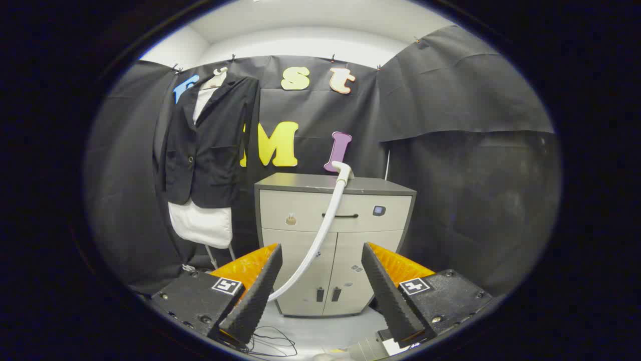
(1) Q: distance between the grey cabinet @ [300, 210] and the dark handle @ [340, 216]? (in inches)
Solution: 5.6 inches.
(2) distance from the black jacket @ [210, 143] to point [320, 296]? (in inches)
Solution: 37.8 inches.
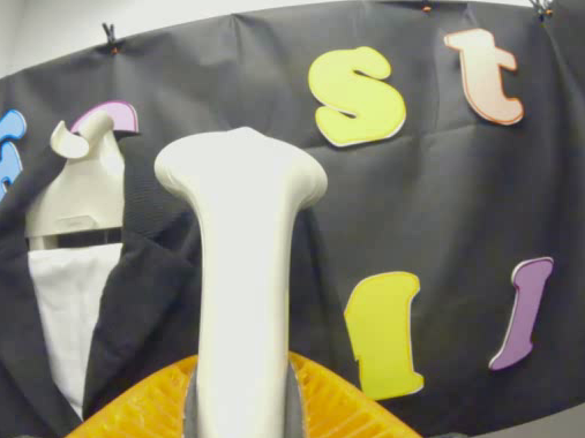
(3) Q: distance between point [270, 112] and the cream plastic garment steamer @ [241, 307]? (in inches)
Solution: 30.0 inches.
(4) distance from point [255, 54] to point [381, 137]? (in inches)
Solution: 15.6 inches.
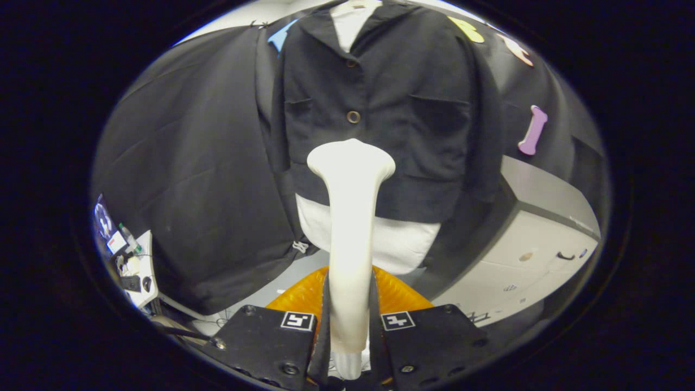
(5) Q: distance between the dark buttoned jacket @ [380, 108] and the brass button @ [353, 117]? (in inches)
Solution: 1.3 inches.
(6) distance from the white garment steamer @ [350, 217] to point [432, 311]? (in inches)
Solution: 3.6 inches.
